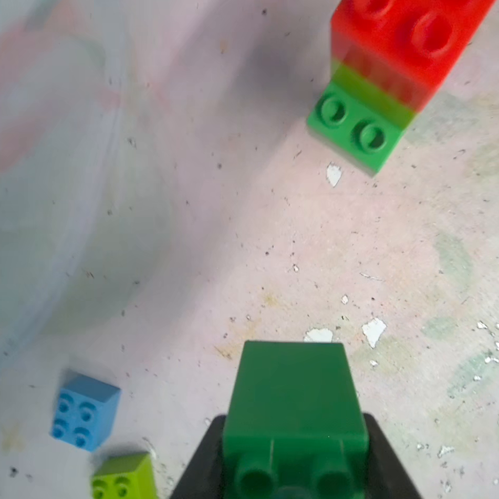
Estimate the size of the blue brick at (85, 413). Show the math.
Physical span ≈ 3.5 cm
Edges: (57, 406), (113, 420)
Apparent span = sqrt((113 - 57)^2 + (420 - 406)^2) = 58 px
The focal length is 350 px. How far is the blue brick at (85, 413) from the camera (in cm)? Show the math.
Depth = focal length * physical span / apparent span = 350 * 3.5 / 58 = 21.1 cm
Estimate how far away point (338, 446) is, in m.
0.076
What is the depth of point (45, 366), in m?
0.243
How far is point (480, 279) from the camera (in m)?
0.208
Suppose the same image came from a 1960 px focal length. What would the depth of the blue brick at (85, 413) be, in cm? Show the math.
Depth = focal length * physical span / apparent span = 1960 * 3.5 / 58 = 118.3 cm
